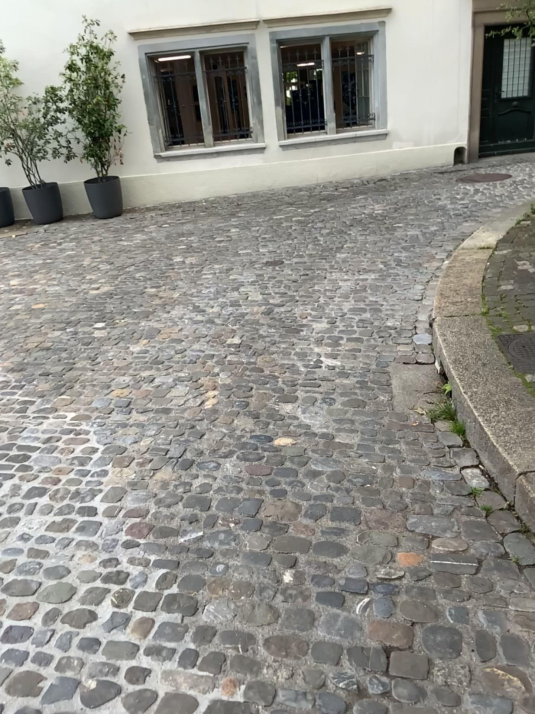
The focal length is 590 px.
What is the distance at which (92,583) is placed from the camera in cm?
207

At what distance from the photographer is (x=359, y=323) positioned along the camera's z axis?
158 inches

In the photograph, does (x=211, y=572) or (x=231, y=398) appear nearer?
(x=211, y=572)

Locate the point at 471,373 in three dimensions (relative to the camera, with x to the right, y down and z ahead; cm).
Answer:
(100, 12, 290)

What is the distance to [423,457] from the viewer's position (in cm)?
263

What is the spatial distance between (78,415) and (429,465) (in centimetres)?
187

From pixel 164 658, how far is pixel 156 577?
0.35m

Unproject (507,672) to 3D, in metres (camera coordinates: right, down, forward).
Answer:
(0.66, 0.89, 1.63)

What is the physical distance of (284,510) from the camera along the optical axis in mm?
2350

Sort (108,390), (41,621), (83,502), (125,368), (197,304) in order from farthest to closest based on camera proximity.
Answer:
(197,304)
(125,368)
(108,390)
(83,502)
(41,621)

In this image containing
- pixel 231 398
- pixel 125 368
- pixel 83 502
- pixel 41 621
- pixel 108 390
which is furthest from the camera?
pixel 125 368

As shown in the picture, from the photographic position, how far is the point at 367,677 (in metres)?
1.62

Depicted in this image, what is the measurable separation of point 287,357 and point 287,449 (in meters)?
1.00

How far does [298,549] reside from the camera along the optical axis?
83.7 inches

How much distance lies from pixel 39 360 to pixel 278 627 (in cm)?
289

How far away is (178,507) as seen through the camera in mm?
2412

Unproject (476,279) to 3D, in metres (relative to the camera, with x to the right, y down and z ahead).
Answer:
(1.44, -0.48, 4.05)

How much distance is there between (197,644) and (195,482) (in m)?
0.86

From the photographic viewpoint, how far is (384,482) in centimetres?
247

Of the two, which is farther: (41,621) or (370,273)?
(370,273)

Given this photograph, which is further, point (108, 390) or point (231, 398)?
point (108, 390)

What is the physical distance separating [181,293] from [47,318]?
1114 mm

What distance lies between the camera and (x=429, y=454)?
265cm
